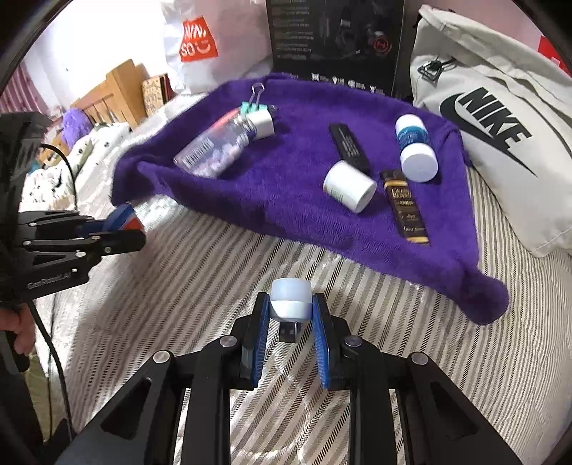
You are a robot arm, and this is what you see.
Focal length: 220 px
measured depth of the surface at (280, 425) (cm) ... 10.2
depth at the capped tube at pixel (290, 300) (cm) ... 10.8
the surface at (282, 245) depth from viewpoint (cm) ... 16.5
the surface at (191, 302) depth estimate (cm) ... 14.8
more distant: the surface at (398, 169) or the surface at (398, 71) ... surface at (398, 71)
